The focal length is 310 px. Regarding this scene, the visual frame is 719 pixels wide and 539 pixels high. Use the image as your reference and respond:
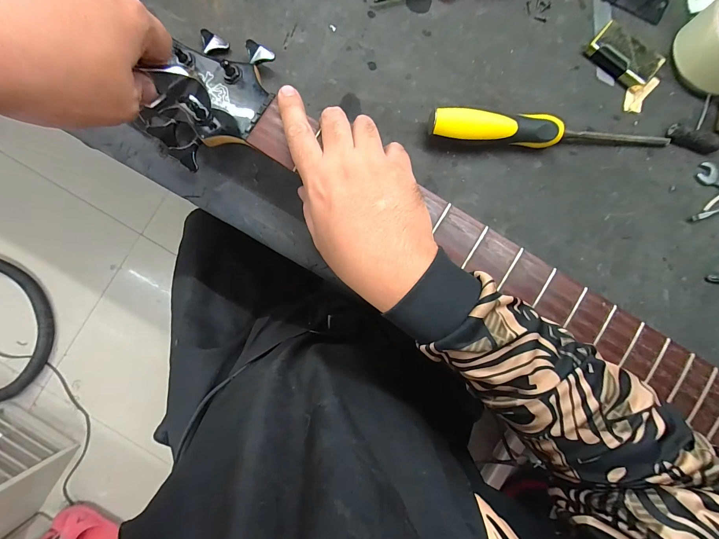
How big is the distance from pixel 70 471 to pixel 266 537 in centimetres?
136.6

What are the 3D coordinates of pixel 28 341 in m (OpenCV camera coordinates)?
(-1.125, 0.246, 1.063)

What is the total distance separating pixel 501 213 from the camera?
1.054 ft

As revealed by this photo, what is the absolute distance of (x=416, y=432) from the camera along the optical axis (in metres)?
0.29

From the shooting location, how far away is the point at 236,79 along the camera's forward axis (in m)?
0.29

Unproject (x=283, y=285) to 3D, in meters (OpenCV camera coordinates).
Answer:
(-0.130, 0.028, 0.538)

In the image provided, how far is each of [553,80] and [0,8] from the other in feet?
1.36

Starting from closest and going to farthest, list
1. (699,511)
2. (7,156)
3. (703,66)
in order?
(699,511), (703,66), (7,156)

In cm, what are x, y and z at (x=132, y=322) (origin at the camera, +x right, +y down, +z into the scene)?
(-81.0, 18.9, 111.6)

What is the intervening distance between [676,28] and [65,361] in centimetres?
162.5

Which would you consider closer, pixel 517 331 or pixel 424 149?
pixel 517 331

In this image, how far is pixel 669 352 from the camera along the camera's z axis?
0.895 ft

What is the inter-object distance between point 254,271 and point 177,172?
0.808 ft

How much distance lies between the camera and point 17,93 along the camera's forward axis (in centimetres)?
14.1

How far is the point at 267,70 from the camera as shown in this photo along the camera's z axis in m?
0.33

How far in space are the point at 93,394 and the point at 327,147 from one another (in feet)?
4.29

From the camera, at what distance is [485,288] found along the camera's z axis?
0.740 feet

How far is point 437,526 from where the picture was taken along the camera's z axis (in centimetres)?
20.4

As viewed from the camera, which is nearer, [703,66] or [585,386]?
[585,386]

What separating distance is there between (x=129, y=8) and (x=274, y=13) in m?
0.21

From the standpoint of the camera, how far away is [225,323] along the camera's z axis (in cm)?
49.0

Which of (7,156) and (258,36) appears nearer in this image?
(258,36)

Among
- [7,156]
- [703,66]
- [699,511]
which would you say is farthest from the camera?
[7,156]
